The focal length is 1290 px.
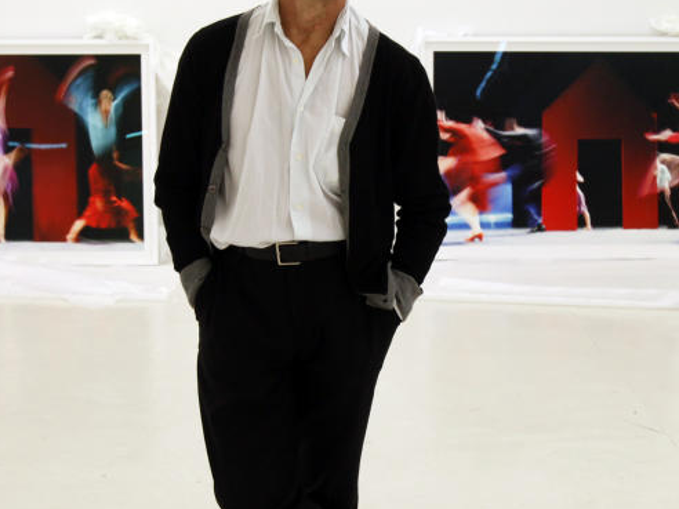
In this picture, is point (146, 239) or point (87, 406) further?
point (146, 239)

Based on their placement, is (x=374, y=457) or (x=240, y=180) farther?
(x=374, y=457)

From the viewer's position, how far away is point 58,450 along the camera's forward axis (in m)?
3.61

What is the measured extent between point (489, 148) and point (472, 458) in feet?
10.6

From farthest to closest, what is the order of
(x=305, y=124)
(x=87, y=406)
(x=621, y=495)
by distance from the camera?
(x=87, y=406)
(x=621, y=495)
(x=305, y=124)

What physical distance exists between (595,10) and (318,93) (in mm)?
4864

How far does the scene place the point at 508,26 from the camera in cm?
666

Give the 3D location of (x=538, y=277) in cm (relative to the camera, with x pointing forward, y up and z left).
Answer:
(610, -11, -93)

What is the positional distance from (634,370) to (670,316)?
968mm

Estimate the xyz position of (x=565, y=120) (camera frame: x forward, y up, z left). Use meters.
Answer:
(6.65, 0.68, -1.15)

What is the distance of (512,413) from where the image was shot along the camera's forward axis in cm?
400

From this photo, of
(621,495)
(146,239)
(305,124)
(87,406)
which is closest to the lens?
(305,124)

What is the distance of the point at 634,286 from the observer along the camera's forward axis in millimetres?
5938

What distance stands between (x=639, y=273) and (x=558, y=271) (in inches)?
14.9

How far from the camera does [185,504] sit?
10.5 ft

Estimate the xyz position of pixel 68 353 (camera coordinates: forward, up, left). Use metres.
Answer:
(4.69, -0.36, 0.99)

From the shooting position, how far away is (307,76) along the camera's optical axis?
2097mm

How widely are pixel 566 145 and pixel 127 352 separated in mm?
2889

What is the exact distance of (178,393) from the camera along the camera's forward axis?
13.7 feet

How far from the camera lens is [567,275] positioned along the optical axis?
20.2 ft

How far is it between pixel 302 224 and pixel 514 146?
15.3 feet

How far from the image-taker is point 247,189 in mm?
2087

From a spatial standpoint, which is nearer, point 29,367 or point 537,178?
point 29,367
